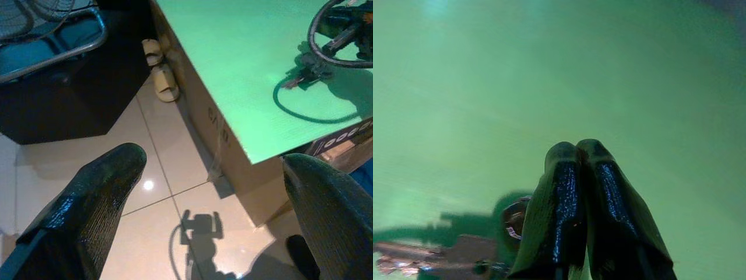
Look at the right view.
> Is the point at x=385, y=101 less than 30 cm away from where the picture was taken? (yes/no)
Yes.
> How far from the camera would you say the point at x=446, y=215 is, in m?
0.111 m.
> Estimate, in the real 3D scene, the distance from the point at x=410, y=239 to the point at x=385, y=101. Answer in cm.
7.7 cm.
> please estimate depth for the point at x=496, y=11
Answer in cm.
21.1 cm.
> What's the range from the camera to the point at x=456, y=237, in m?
0.107 m.
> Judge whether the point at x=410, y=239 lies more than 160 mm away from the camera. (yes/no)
No.
